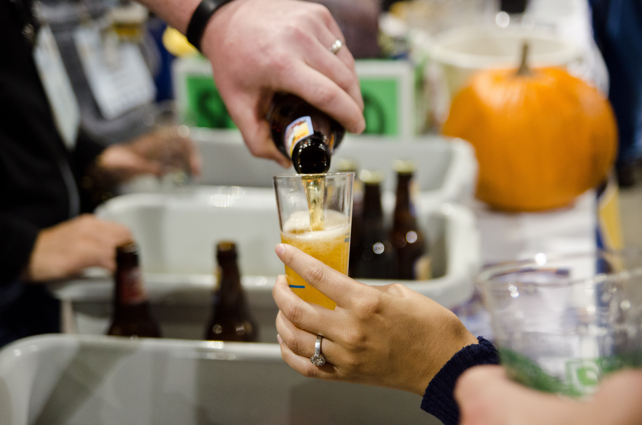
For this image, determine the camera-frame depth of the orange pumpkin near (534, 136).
113.8cm
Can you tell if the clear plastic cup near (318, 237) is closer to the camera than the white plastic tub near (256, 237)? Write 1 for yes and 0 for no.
1
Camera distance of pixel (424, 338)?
60.7cm
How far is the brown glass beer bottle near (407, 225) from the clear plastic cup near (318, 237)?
34.3cm
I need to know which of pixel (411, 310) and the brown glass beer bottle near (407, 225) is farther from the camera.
the brown glass beer bottle near (407, 225)
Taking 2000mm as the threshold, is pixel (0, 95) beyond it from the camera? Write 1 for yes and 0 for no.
0
